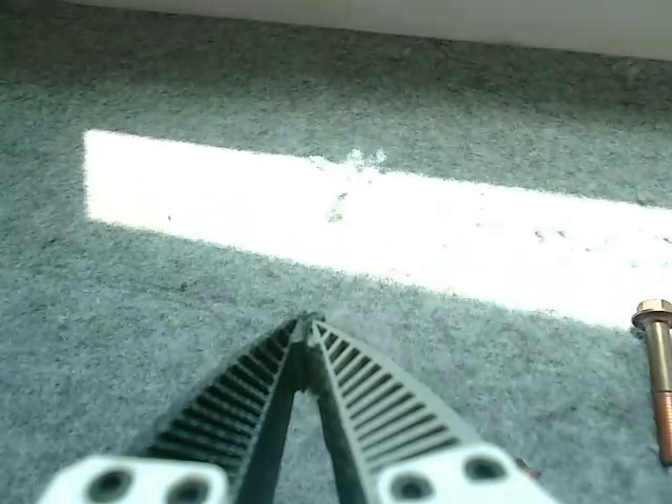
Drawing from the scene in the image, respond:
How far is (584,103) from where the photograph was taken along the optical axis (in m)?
0.354

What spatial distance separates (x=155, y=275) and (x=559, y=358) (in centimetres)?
21.1

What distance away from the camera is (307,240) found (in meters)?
0.273

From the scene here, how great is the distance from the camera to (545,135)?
33.1cm

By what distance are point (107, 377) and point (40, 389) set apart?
0.031 m

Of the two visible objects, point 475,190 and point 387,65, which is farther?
point 387,65

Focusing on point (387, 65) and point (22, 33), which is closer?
point (387, 65)

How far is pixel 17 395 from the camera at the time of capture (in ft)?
0.715

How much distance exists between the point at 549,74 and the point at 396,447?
0.380m

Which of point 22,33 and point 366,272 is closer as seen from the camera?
point 366,272

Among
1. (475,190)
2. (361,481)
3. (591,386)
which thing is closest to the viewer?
(361,481)

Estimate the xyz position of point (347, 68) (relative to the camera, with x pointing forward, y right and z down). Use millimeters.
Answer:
(388, 9, -150)

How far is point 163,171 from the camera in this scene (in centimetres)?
31.2

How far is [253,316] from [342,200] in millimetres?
96

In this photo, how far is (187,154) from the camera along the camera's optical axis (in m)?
0.322

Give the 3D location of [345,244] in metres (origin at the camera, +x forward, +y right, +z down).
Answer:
(0.272, 0.006, -0.005)

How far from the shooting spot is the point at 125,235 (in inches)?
10.94

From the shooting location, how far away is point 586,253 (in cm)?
26.6

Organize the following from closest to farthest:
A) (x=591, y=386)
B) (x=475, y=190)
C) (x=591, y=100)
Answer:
(x=591, y=386) < (x=475, y=190) < (x=591, y=100)

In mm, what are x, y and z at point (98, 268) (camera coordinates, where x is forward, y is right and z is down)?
(263, -132, 9)

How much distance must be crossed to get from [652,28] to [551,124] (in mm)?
135

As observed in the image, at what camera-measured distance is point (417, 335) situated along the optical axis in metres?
0.234

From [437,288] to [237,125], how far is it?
19.0 cm
